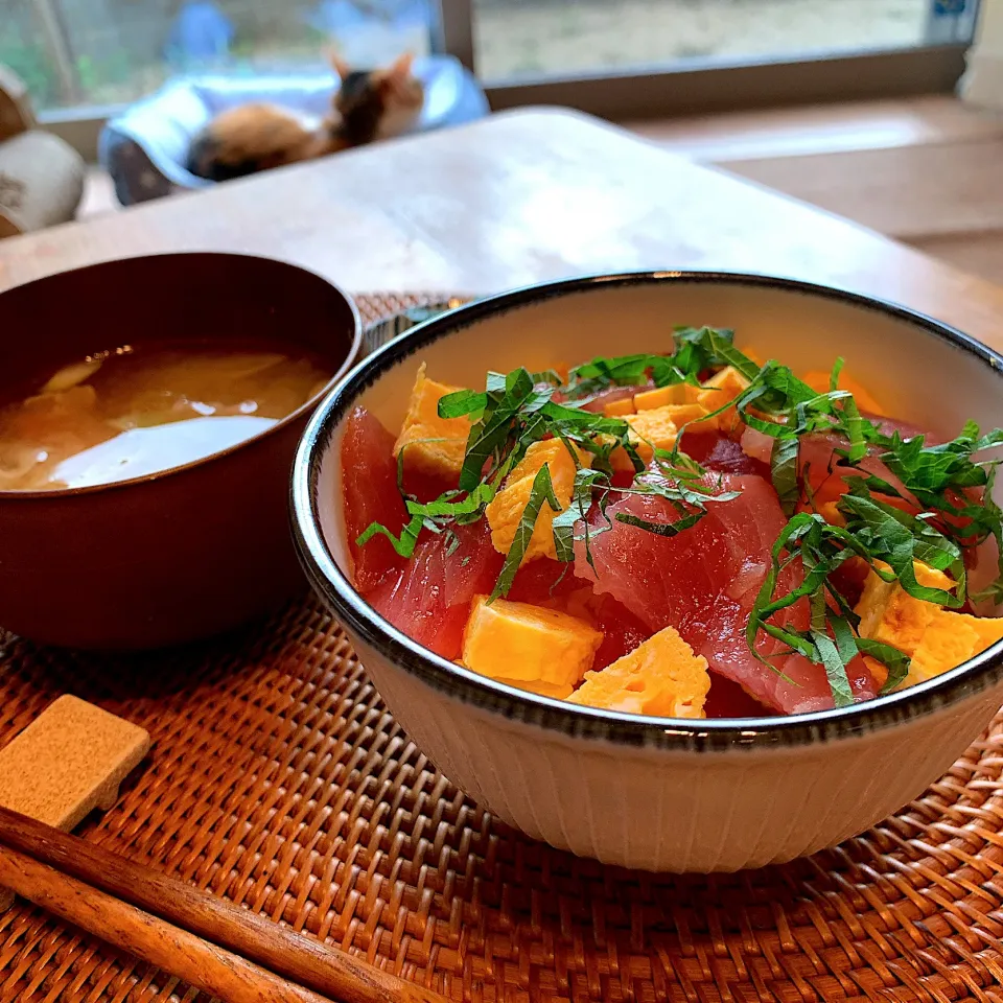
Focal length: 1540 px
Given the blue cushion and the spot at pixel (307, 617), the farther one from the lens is the blue cushion.
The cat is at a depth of 2.1 metres.
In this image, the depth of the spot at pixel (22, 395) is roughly 1.0 metres.
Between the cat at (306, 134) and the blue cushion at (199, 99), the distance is 0.2 metres.
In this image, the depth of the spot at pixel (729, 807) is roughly 0.8 metres.
